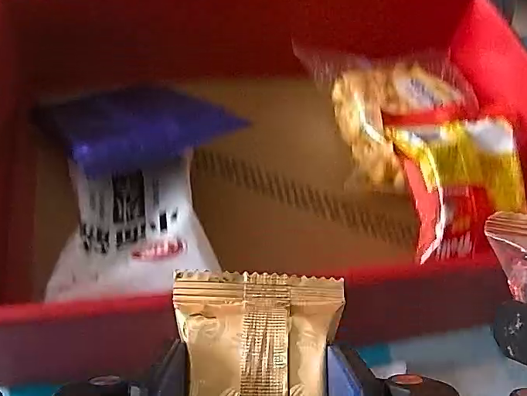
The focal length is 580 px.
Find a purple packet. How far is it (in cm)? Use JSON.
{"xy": [138, 126], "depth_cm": 24.4}
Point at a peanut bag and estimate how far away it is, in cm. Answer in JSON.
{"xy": [385, 110], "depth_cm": 27.2}
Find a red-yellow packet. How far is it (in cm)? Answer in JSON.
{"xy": [463, 180], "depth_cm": 25.1}
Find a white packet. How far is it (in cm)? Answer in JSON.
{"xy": [130, 234], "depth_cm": 23.3}
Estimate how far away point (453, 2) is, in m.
0.32
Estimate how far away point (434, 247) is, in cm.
24.7
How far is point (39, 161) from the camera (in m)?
0.28
